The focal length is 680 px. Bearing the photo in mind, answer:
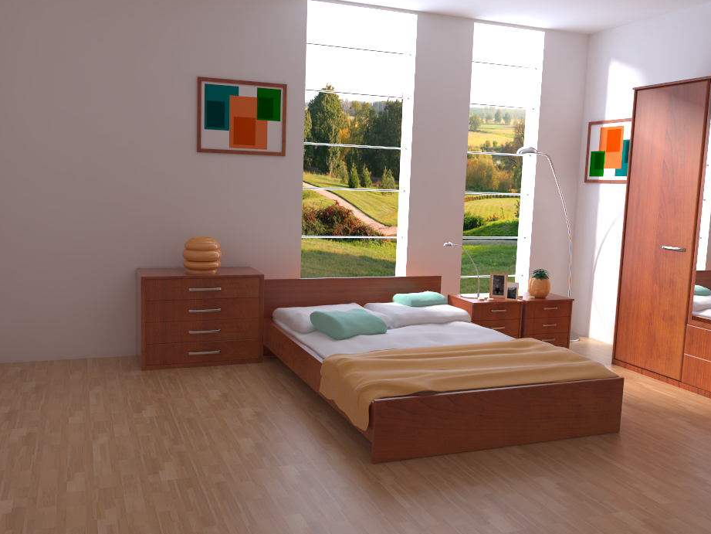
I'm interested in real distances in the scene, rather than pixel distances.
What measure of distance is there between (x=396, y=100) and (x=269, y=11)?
2.83m

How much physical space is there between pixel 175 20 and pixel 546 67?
3.07 metres

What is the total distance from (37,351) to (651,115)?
4462mm

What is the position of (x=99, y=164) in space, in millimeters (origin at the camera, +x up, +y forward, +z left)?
(684, 4569, 1721)

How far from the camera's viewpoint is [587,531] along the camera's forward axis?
257 cm

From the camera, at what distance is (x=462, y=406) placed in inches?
128

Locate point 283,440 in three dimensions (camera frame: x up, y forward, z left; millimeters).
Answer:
(-848, 3351, 352)

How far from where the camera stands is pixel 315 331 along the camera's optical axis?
437 centimetres

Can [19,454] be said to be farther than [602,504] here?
Yes

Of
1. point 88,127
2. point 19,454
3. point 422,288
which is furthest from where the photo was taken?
point 422,288

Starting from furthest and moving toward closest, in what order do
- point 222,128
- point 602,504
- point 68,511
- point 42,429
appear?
point 222,128
point 42,429
point 602,504
point 68,511

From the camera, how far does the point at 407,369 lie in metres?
3.53

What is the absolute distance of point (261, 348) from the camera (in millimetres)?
4731

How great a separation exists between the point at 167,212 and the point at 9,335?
131 cm

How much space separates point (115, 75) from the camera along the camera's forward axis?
4540 mm

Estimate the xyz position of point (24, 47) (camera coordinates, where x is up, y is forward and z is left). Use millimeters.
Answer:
(1393, 4316, 2104)

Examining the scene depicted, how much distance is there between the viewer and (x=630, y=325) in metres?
4.92

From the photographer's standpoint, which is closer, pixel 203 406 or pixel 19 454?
pixel 19 454

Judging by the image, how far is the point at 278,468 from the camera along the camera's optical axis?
3017 millimetres

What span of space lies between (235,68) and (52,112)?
1259 mm

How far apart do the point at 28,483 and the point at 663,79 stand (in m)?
4.95

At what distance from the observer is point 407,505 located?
8.92 ft

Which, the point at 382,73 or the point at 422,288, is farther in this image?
the point at 382,73
